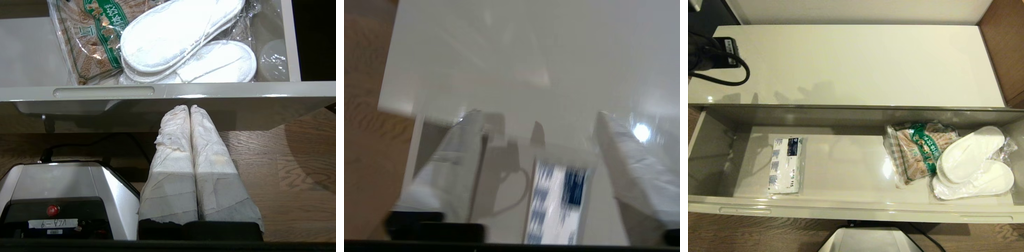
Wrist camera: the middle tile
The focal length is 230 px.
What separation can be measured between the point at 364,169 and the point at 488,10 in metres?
1.05

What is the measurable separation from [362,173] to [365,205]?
140mm

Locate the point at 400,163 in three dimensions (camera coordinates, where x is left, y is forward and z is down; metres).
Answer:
(0.491, 1.018, 0.166)

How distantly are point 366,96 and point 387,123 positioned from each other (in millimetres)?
178

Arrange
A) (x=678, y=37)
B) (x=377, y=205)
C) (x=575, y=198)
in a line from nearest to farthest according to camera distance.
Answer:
1. (x=678, y=37)
2. (x=575, y=198)
3. (x=377, y=205)

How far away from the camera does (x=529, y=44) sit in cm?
30.1

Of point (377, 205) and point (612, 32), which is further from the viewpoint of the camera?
point (377, 205)

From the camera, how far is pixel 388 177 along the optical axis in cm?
102.6

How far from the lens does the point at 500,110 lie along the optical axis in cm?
30.7

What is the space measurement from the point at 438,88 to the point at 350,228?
1.09 m

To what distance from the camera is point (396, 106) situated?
0.34 metres

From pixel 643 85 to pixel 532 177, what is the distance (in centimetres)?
30.0

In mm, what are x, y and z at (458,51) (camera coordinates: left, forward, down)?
(75, 323, -104)

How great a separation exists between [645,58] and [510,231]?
0.42 meters

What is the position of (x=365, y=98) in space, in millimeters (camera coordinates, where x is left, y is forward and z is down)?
(687, 1088, -127)

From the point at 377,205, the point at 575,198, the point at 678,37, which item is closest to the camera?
the point at 678,37

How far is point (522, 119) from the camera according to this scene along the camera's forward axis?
29.9 cm

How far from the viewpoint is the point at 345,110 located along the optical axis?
3.633ft

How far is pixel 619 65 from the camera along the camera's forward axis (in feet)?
0.90

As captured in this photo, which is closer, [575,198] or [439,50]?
[439,50]

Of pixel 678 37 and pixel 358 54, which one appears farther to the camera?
pixel 358 54

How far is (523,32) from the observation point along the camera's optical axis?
0.30 metres

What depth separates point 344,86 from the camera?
1121 millimetres
